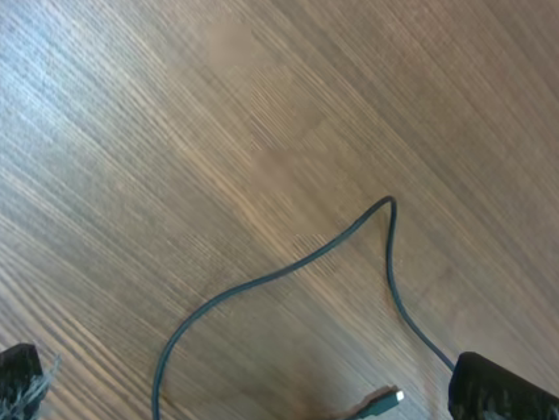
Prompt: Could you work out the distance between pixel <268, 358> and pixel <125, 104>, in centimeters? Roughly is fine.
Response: 20 cm

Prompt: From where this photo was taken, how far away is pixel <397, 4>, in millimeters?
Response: 342 mm

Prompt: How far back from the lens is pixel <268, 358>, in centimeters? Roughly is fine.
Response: 31 cm

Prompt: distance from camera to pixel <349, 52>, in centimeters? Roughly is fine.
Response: 33 cm

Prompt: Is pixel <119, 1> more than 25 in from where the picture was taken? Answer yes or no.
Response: no

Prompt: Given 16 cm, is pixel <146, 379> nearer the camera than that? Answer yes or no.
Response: no

